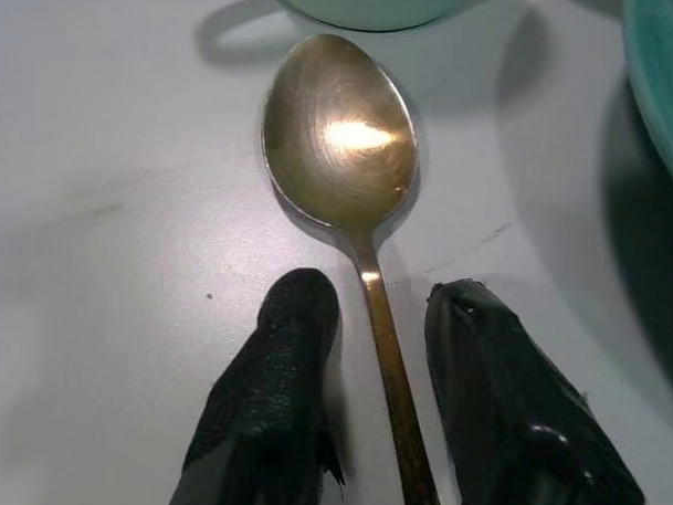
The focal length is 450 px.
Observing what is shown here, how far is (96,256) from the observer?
11.5 centimetres

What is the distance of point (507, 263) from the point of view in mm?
110

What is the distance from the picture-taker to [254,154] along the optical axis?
12.6cm

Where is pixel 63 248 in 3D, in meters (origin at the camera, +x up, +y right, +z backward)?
(0.001, -0.070, -0.117)

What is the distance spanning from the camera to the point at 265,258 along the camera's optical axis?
113 mm

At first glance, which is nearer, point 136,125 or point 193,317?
point 193,317

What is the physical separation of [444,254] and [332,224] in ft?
0.095

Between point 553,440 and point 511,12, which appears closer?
point 553,440

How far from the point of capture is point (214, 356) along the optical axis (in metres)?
0.103

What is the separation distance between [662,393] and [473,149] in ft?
0.240

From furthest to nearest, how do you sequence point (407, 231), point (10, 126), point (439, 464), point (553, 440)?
point (10, 126)
point (407, 231)
point (439, 464)
point (553, 440)

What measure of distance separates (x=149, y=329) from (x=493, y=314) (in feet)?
0.252

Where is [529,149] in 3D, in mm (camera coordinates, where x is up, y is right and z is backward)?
(28, 53, -123)

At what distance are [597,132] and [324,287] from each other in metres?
0.089

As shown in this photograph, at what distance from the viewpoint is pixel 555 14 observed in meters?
0.142

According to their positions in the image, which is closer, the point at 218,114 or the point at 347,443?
the point at 347,443

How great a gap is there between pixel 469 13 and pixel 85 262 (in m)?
0.135

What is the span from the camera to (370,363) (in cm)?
10.0

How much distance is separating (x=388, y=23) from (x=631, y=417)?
0.118 m

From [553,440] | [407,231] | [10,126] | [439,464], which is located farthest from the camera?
[10,126]

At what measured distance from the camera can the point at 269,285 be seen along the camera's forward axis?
0.359 feet

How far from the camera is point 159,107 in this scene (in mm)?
136

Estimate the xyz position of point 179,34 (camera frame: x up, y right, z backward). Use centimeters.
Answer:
(7.1, -5.1, -14.8)
